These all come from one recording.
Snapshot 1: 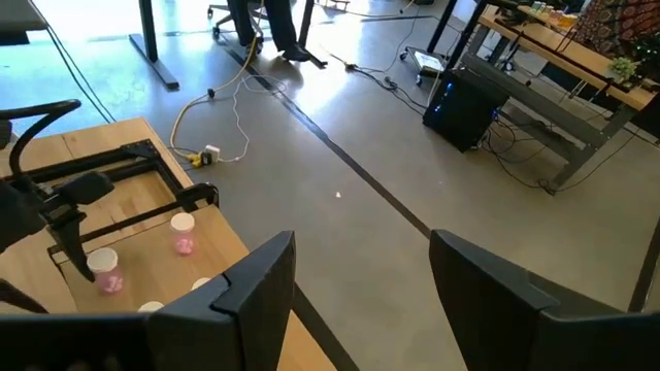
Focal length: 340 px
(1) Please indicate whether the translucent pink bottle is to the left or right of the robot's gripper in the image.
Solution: Left
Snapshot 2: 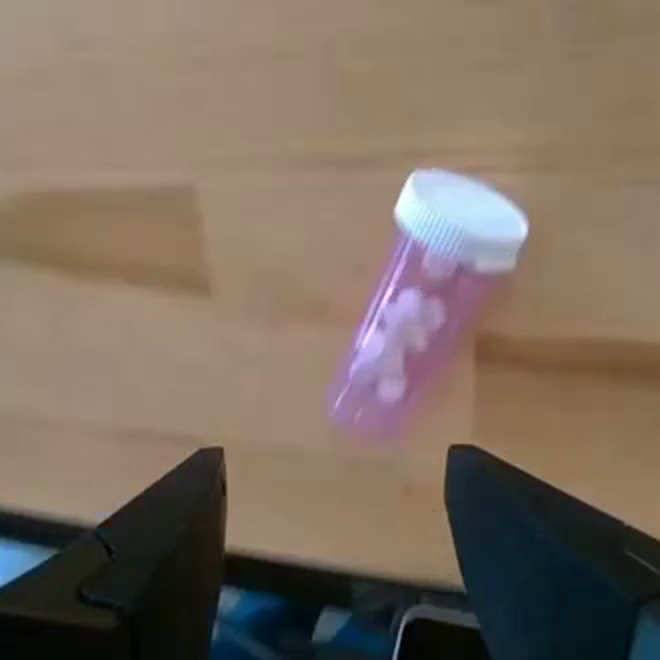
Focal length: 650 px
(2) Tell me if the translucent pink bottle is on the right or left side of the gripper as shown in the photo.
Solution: Right
